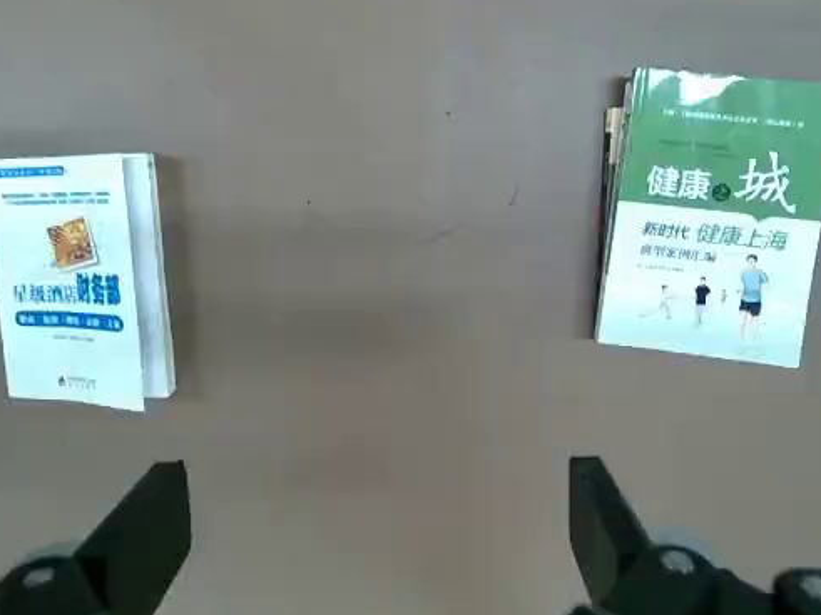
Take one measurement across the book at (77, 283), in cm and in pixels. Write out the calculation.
True span ~ 23.4 cm
Opposite edges: (66, 158), (89, 403)
Span in the image = sqrt((89 - 66)**2 + (403 - 158)**2) = 246 px
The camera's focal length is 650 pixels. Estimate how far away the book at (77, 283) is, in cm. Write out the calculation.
Distance from the camera = focal length * true span / span in the image = 650 * 23.4 / 246 = 61.8 cm
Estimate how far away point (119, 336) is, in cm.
60.5
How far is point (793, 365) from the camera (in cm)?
55.9
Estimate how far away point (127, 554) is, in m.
0.111
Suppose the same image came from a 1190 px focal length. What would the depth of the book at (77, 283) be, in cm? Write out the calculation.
Distance from the camera = focal length * true span / span in the image = 1190 * 23.4 / 246 = 113.2 cm
